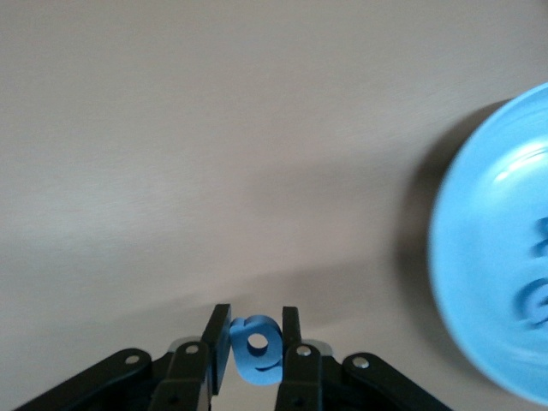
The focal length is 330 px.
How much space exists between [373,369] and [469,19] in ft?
0.73

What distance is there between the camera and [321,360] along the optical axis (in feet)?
0.37

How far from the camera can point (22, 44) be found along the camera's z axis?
20.5cm

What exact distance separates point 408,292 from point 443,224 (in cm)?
5.2

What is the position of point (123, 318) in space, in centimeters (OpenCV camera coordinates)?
(-10.0, 7.1, 21.5)

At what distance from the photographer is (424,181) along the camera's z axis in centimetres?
21.4

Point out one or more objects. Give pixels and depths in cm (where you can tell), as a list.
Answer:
- blue letter [255,346]
- blue plate [489,258]: 20.9 cm

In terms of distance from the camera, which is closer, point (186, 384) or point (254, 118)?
point (186, 384)

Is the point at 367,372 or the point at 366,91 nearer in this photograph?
the point at 367,372

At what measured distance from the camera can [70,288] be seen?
8.38 inches

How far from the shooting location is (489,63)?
211mm

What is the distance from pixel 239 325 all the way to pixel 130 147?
0.13 meters

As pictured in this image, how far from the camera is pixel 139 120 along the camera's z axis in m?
0.21

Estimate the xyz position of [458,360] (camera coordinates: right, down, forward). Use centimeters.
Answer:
(12.2, 10.1, 22.1)

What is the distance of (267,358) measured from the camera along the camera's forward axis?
14.5 cm

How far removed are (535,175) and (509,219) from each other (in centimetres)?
3.2

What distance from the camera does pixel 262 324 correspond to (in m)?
0.14
